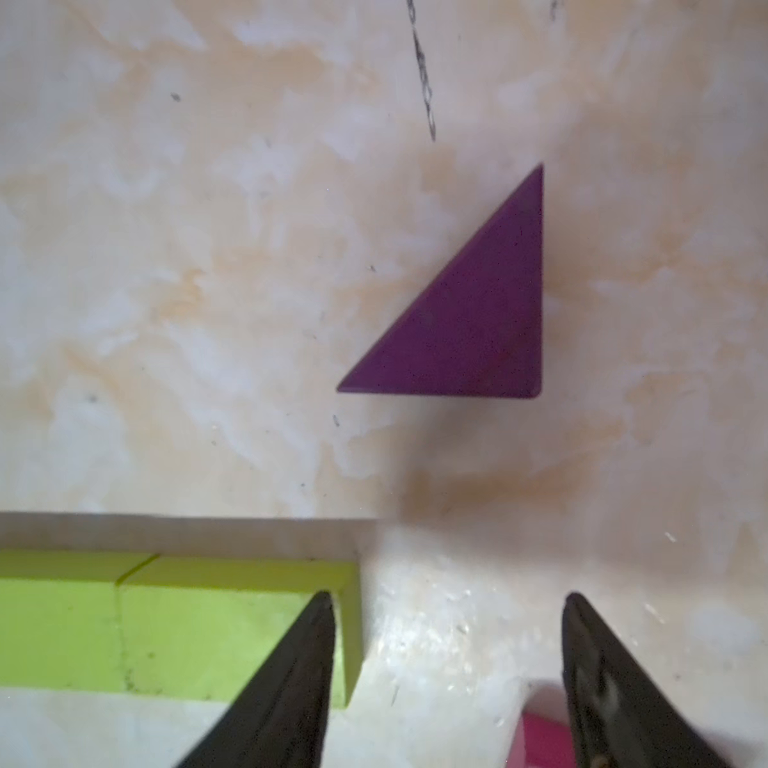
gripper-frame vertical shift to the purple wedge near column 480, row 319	up: 6.0 cm
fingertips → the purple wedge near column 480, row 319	6.3 cm
